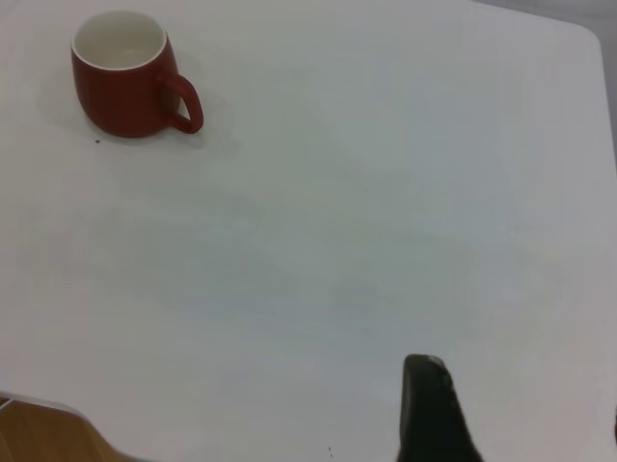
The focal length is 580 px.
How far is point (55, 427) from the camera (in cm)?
44.8
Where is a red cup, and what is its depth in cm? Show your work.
Location: (129, 84)
Opposite edges: (74, 78), (176, 70)
Span in the image = sqrt((176 - 74)**2 + (78 - 70)**2) = 102 px
Real span ~ 8.9 cm
Depth = focal length * real span / span in the image = 580 * 8.9 / 102 = 50.6 cm
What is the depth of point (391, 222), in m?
0.560
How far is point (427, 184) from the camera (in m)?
0.587
